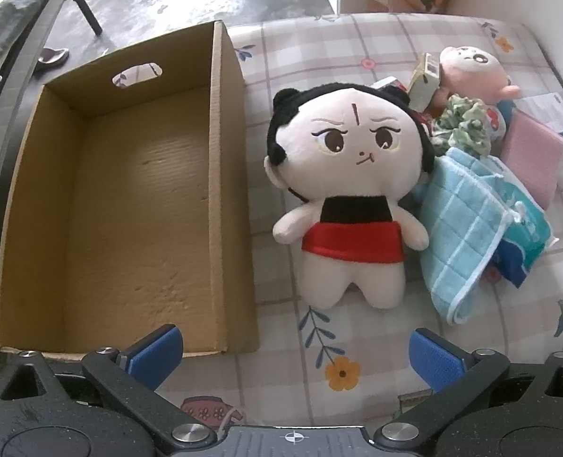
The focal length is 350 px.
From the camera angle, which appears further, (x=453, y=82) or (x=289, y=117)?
(x=453, y=82)

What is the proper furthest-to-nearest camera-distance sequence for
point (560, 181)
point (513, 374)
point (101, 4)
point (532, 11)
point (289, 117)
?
point (101, 4)
point (532, 11)
point (560, 181)
point (289, 117)
point (513, 374)

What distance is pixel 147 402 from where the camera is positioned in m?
0.07

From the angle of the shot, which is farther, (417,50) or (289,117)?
(417,50)

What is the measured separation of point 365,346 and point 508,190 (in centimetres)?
22.0

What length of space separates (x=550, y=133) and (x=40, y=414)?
498 mm

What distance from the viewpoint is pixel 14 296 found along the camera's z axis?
321mm

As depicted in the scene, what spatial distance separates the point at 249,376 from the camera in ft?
1.13

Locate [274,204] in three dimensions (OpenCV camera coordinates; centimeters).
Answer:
(-0.8, -2.7, 39.8)

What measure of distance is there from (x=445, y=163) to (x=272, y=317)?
0.762ft

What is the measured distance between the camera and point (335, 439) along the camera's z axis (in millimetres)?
60

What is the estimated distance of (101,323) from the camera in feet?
1.26

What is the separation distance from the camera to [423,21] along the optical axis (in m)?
0.46

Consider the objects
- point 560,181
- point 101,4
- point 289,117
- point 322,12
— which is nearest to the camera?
point 289,117

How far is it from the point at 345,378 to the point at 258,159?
265 millimetres

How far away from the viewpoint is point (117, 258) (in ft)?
1.34

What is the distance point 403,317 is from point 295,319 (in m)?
0.11

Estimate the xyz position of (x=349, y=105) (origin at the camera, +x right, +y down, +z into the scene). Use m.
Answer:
(0.060, -0.111, 0.300)

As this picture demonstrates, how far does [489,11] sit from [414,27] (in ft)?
0.98

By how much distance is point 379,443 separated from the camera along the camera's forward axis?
0.06 m

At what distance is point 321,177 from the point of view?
29.9cm

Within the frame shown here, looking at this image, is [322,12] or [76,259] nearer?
[76,259]

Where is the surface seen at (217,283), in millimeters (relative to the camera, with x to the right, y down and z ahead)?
(-49, 42, 267)
